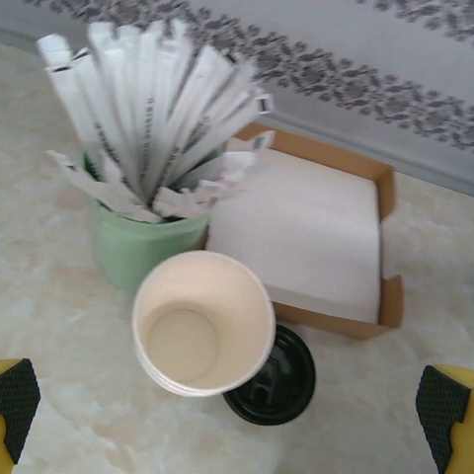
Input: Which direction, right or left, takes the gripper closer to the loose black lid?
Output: right
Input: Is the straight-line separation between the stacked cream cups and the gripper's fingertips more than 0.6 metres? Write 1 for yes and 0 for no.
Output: 0
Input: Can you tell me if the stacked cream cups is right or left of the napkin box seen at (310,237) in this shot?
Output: left
